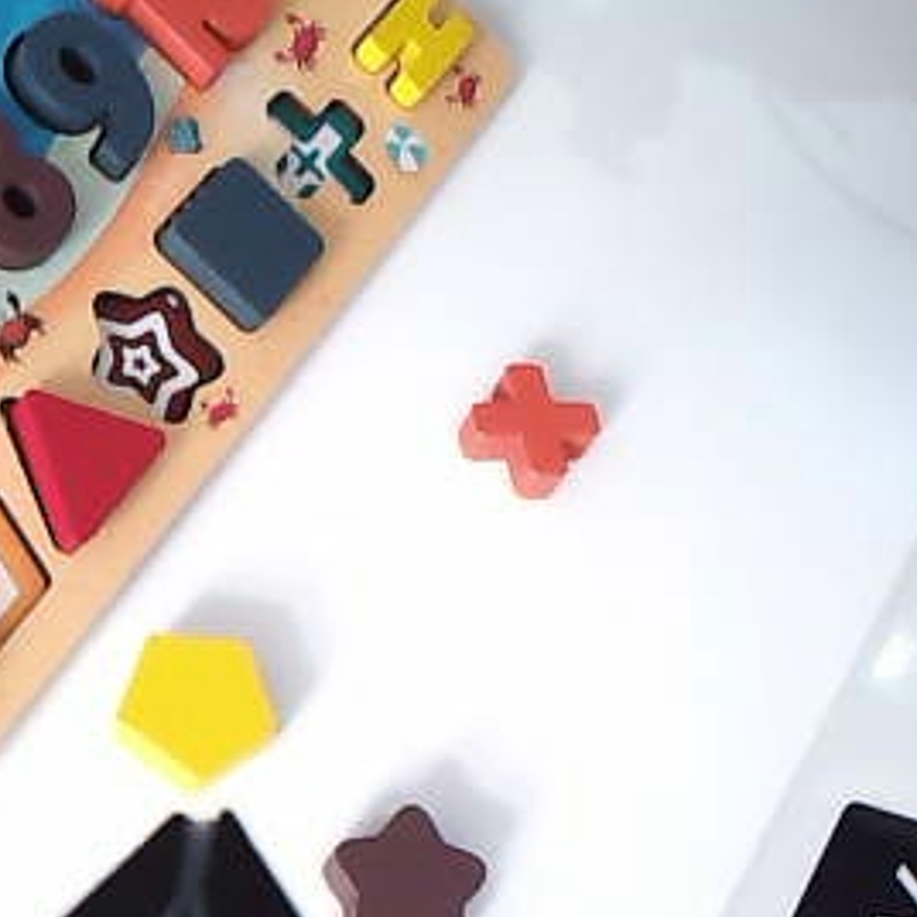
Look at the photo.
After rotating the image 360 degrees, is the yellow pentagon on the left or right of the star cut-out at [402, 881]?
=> left
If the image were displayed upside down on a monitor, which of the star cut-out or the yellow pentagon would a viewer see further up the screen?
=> the star cut-out
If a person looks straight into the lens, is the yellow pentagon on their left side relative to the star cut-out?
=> no
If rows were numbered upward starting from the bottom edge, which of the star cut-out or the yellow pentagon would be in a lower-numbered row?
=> the star cut-out
